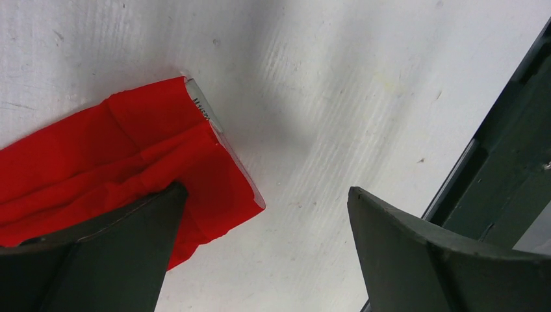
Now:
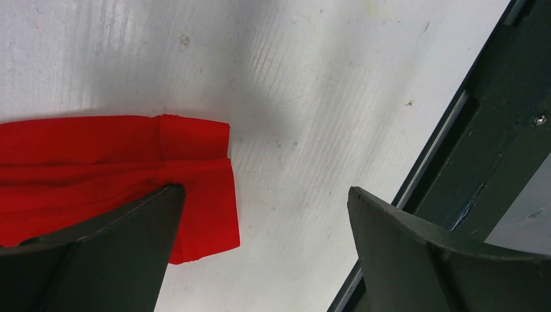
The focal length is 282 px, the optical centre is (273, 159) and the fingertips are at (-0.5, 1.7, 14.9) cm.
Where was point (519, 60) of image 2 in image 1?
[527, 113]
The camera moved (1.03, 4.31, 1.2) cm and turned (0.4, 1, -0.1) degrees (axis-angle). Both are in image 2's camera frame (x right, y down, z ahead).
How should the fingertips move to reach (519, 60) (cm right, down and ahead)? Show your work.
In image 1: (527, 113)
Lens distortion: small
Without the rotation = (527, 113) rotated by (-0.4, -1, 0.1) degrees = (518, 116)
Shift in y = 116 - 60 = 56 px
Pixels from centre = 116 - 159 = -43 px
Depth = (focal length * move down - pixels from centre * move ahead) / shift = (282 * 4.31 - (-43) * 1.2) / 56 = (1215.42 - (-51.6)) / 56 = 1267.02 / 56 = 22.6 cm
Right of the camera: about 20.0 cm
Down from the camera: about -8.1 cm
Offset = (right, down, depth) - fingertips = (20.0, -8.1, 22.6) - (-0.5, 1.7, 14.9) = (20.5, -9.8, 7.7) cm
Would the fingertips close on that exact spot? no
